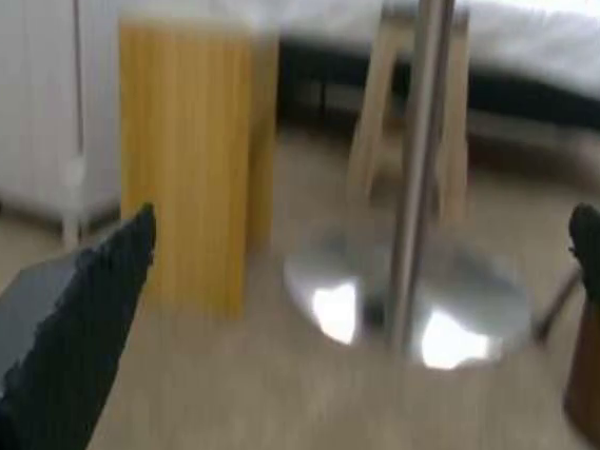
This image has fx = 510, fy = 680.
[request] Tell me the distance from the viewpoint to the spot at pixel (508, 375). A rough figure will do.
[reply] 35 in
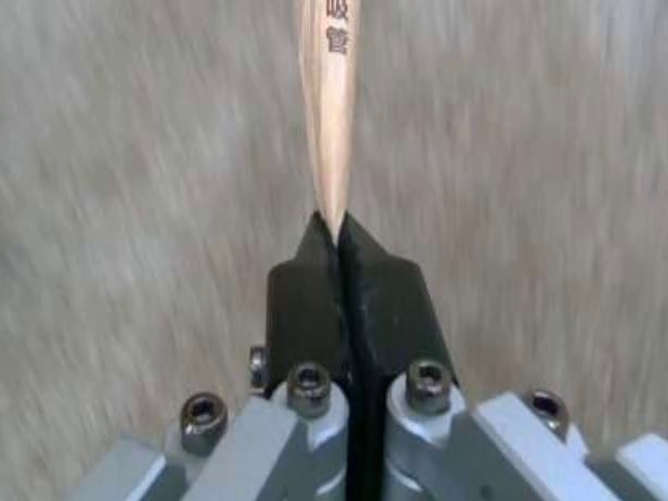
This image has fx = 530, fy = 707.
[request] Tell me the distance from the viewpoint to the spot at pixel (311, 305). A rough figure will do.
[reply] 4 in
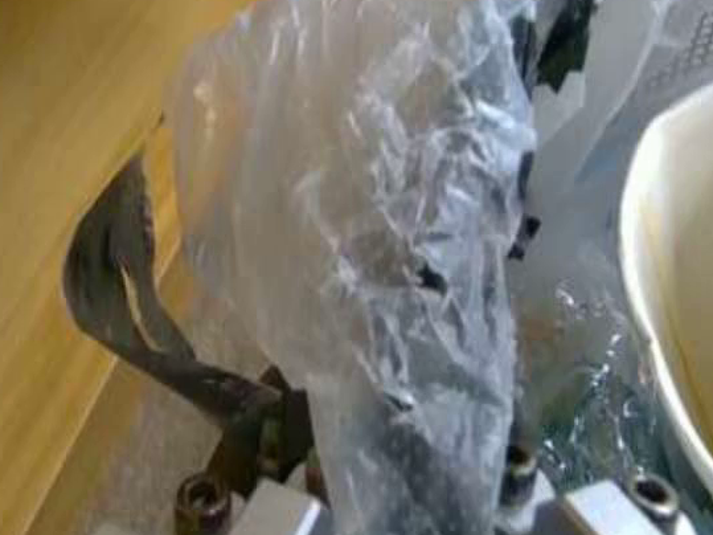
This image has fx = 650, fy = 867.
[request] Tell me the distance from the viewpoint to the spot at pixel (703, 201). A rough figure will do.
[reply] 8 in
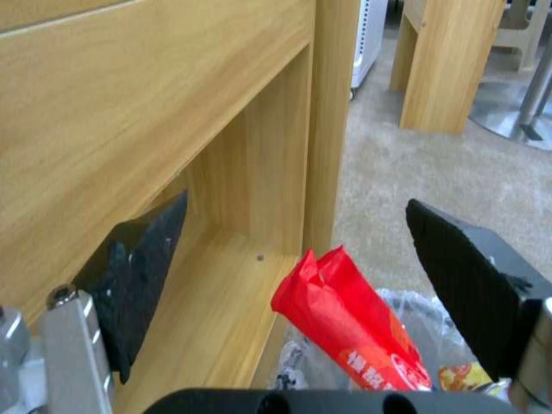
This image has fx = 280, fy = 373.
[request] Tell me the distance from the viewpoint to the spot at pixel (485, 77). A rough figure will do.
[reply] 55 in
